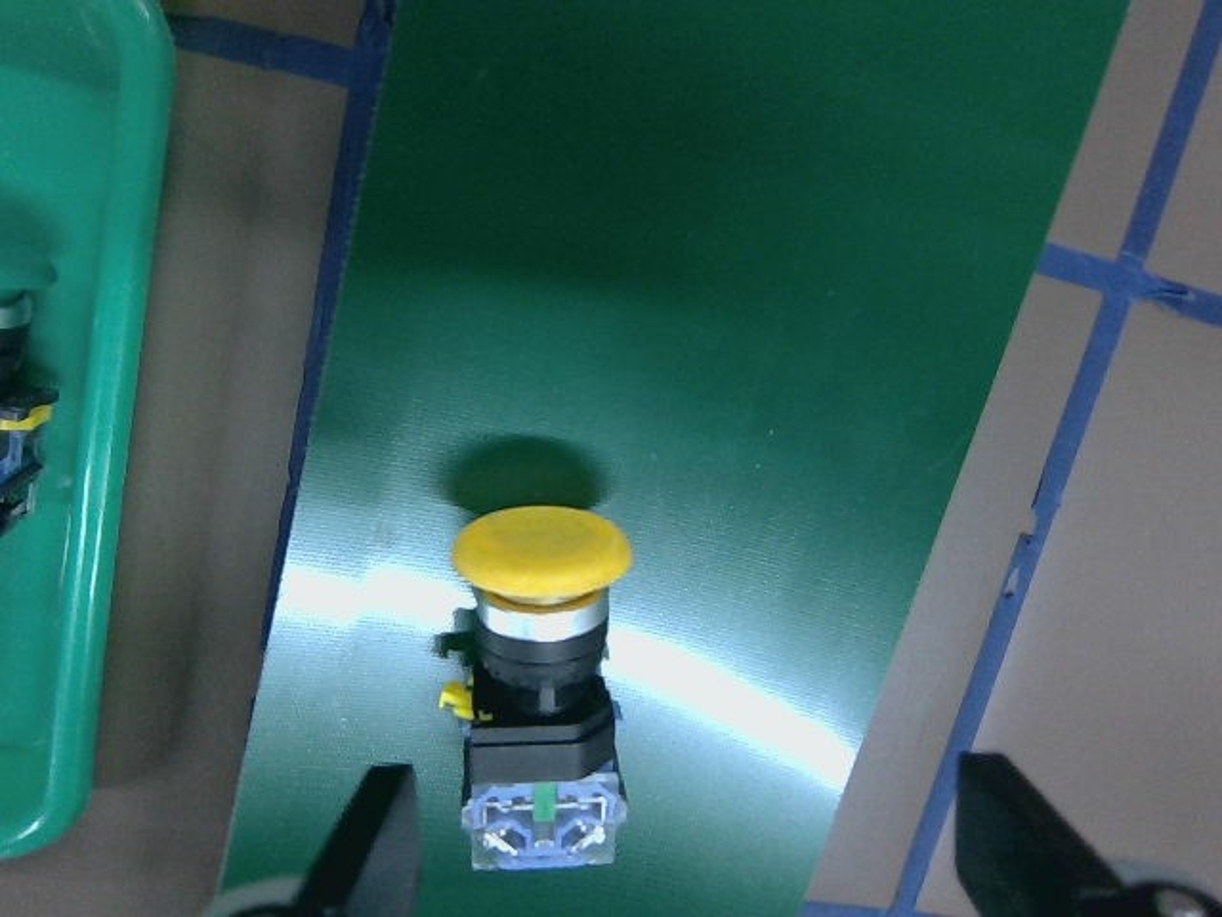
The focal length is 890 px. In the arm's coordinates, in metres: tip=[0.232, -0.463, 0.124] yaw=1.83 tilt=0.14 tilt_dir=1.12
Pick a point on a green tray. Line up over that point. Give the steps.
Green tray: at (86, 65)
Where the gripper would land: (637, 647)
Error right in the picture ≈ -0.135 m
Error up in the picture ≈ 0.146 m
Picture right, in the arm's axes = (cos(yaw), sin(yaw)) = (cos(1.83), sin(1.83)) = (-0.256, 0.967)
Picture up, in the arm's axes = (-sin(yaw), cos(yaw)) = (-0.967, -0.256)
Move = error right * picture right + error up * picture up = -0.135 * (-0.256, 0.967) + 0.146 * (-0.967, -0.256) = (-0.107, -0.168) m
Goal = tip + move = (0.232, -0.463) + (-0.107, -0.168) = (0.125, -0.631) m
Distance to move = sqrt((-0.107)^2 + (-0.168)^2) = 0.199 m
Lined up already (within 0.02 m)? 0.199 >= 0.02, so no
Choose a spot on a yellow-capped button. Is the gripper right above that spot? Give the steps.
Yellow-capped button: at (537, 554)
Where the gripper would land: (637, 647)
Error right in the picture ≈ -0.024 m
Error up in the picture ≈ 0.032 m
Picture right, in the arm's axes = (cos(yaw), sin(yaw)) = (cos(1.83), sin(1.83)) = (-0.256, 0.967)
Picture up, in the arm's axes = (-sin(yaw), cos(yaw)) = (-0.967, -0.256)
Move = error right * picture right + error up * picture up = -0.024 * (-0.256, 0.967) + 0.032 * (-0.967, -0.256) = (-0.025, -0.031) m
Goal = tip + move = (0.232, -0.463) + (-0.025, -0.031) = (0.207, -0.494) m
Distance to move = sqrt((-0.025)^2 + (-0.031)^2) = 0.040 m
Lined up (within 0.02 m)? 0.040 >= 0.02, so no
